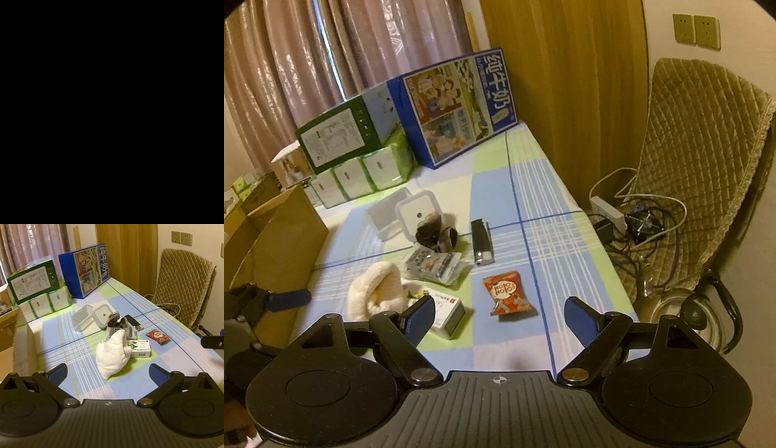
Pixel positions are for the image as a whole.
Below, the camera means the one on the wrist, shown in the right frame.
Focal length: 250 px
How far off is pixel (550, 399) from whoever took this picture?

1.9 inches

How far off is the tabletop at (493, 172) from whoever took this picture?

19.4 inches

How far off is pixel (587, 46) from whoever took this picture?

22.2 inches

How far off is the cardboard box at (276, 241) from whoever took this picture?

12.0 inches

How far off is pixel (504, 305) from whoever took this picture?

10.1 inches

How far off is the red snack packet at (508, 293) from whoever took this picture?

10.4 inches

